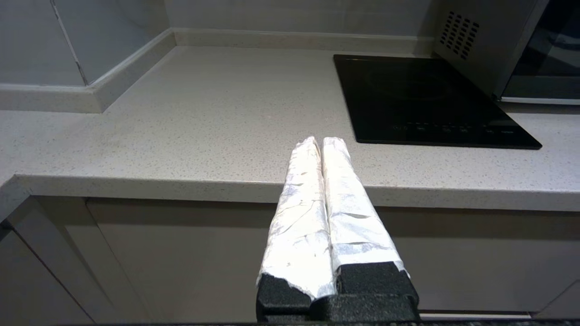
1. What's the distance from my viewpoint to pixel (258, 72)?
Seen from the camera, pixel (258, 72) lies at a depth of 0.703 meters.
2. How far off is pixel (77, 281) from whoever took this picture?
Pixel (77, 281) lies at roughly 0.574 meters from the camera.
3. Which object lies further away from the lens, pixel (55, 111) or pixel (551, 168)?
Comparing pixel (55, 111) with pixel (551, 168), the object at greater depth is pixel (55, 111).
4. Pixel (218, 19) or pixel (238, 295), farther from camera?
Of pixel (218, 19) and pixel (238, 295), the one sitting further away is pixel (218, 19).
